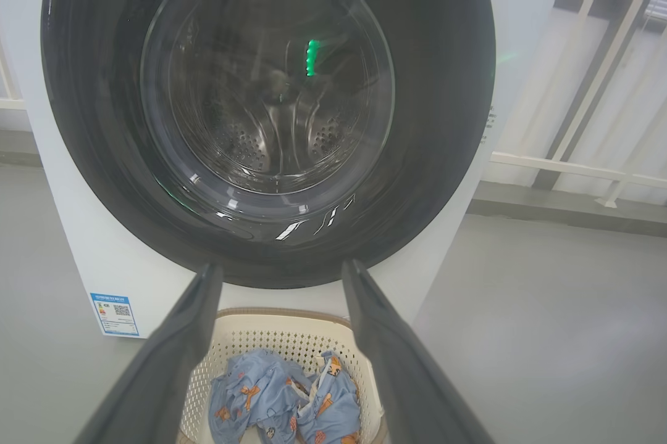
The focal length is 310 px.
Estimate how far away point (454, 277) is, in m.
0.852
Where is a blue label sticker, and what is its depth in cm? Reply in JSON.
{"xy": [113, 311], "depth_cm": 52.1}
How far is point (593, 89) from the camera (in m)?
1.094
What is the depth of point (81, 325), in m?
0.583
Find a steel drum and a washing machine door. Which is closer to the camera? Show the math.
Steel drum: pixel (278, 142), depth ≈ 41.8 cm
Washing machine door: pixel (439, 153), depth ≈ 33.7 cm
Comparison: 33.7 < 41.8
Answer: washing machine door
